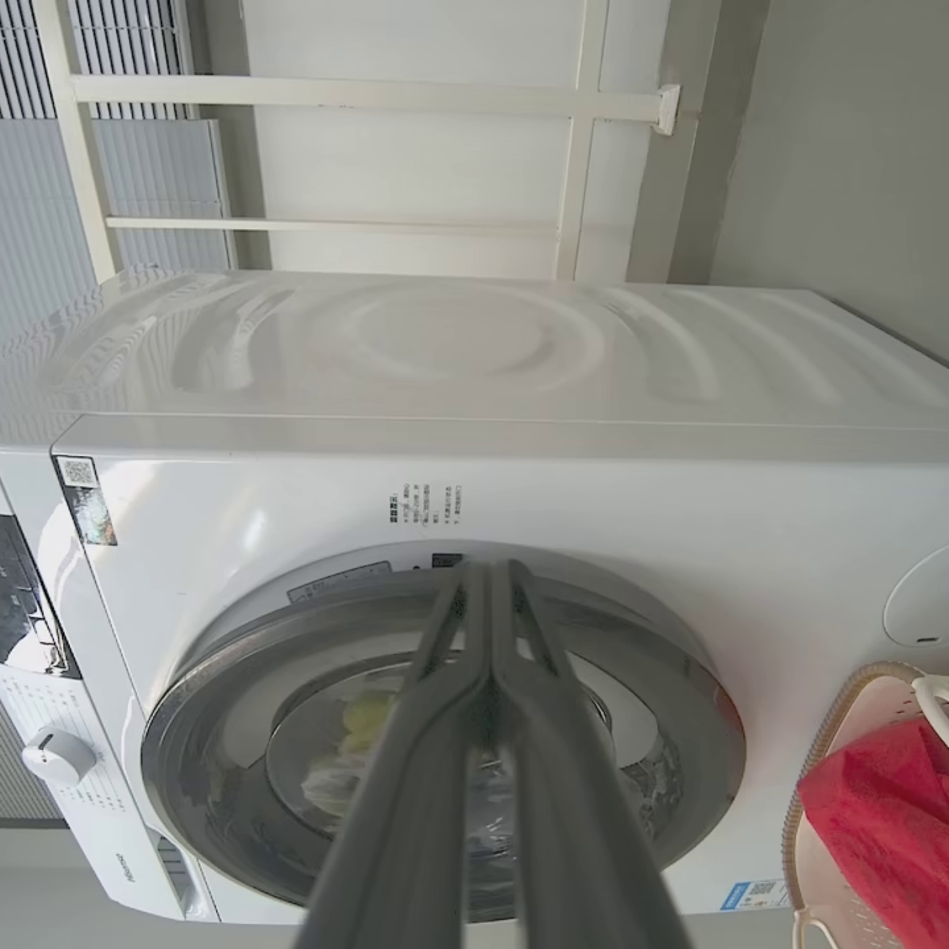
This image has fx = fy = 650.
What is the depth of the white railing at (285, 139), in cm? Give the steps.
True size ≈ 74.7 cm
Endpoints: (63, 139), (591, 139)
Apparent size = 591 - 63 = 528 px
Depth = focal length · true size / apparent size = 650 · 74.7 / 528 = 92.0 cm
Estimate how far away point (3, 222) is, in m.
1.07
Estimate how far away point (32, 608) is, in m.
0.42
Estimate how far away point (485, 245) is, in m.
1.10
